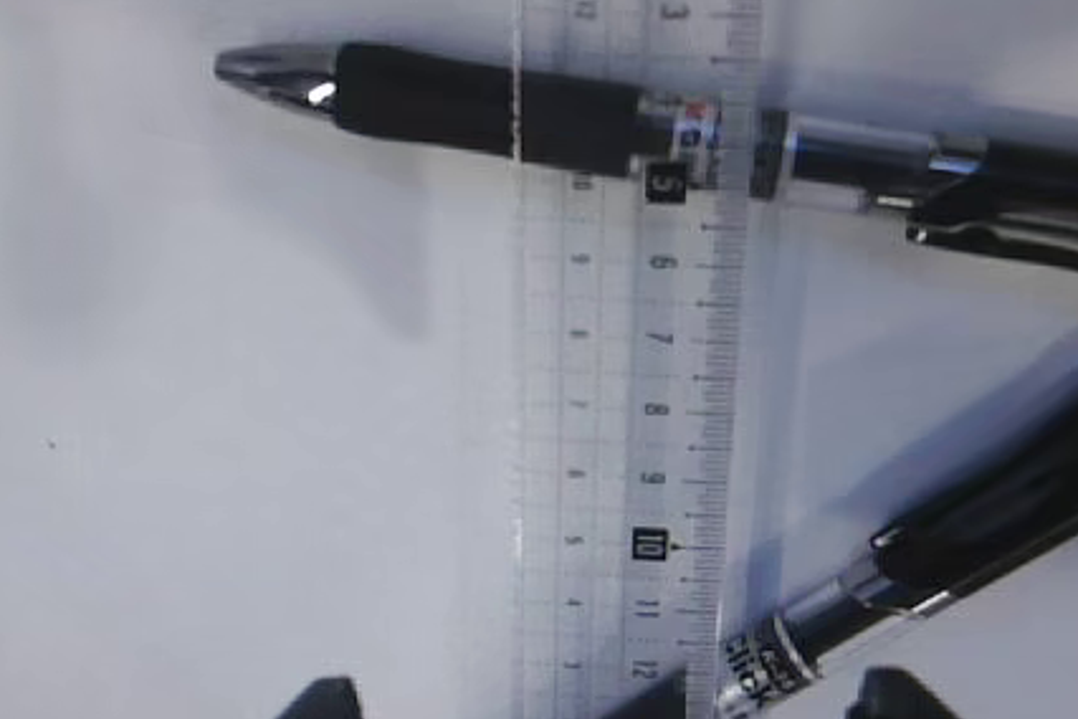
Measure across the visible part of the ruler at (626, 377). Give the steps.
Physical size ≈ 3.0 cm
Endpoints: (522, 374), (735, 381)
Size in the image = √((735 - 522)² + (381 - 374)²) = 213 px
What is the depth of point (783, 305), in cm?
17.1
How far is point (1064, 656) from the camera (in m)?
0.187
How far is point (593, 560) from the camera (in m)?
0.186
